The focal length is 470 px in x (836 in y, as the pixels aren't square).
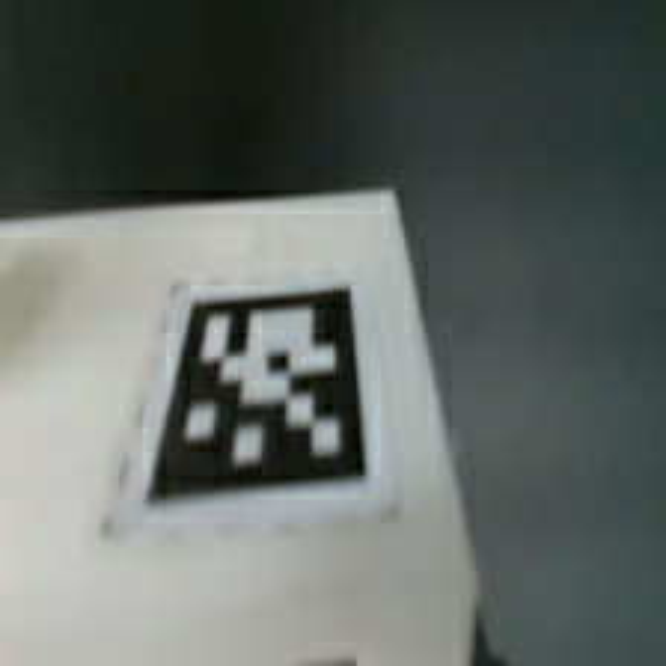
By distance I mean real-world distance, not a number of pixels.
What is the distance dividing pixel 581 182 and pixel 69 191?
14.5 cm

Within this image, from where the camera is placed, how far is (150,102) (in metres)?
0.125

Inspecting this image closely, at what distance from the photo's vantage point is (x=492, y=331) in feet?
0.484

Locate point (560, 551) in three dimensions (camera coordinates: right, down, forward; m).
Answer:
(0.081, 0.046, 0.171)

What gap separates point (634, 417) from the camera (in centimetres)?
15.9

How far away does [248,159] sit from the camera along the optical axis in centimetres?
13.0

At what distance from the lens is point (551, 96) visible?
0.429ft

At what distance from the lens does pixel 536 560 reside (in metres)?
0.171

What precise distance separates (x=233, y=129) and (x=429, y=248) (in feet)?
0.195

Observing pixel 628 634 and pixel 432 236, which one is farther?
pixel 628 634

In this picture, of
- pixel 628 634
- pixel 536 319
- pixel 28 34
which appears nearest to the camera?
pixel 28 34

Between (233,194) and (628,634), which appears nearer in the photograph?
(233,194)

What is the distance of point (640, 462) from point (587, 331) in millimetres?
39

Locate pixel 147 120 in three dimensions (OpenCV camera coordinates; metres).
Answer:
(-0.051, -0.031, 0.126)

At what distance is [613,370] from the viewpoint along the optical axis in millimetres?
154

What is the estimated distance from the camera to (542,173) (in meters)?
0.136

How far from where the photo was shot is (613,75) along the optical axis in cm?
13.0

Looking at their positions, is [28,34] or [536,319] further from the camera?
[536,319]

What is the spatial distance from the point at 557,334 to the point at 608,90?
0.140 feet

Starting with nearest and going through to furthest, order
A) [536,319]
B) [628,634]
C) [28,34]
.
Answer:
[28,34], [536,319], [628,634]

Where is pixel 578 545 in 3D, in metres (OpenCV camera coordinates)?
(0.087, 0.044, 0.171)

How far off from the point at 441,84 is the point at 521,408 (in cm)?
6.7

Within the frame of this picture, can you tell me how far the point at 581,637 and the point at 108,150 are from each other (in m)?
0.190
